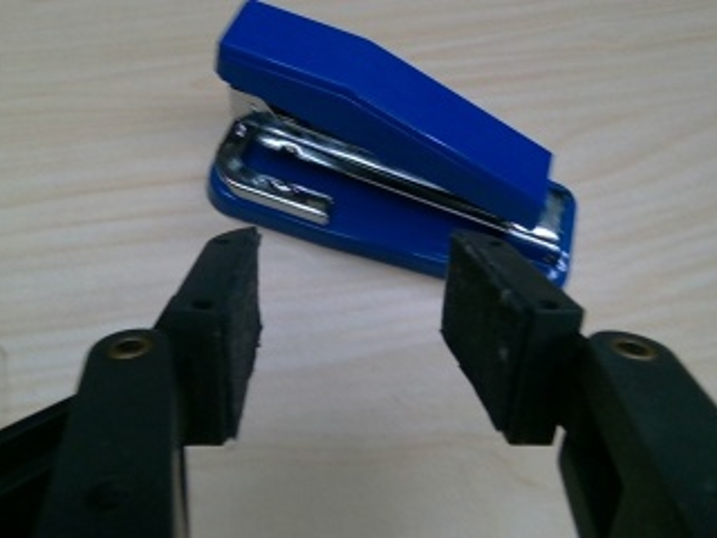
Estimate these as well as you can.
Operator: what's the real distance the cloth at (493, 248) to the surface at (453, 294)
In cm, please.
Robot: Not in view.
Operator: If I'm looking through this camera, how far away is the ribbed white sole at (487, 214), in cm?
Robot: No ribbed white sole in view.
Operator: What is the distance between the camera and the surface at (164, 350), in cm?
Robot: 7.1 centimeters.
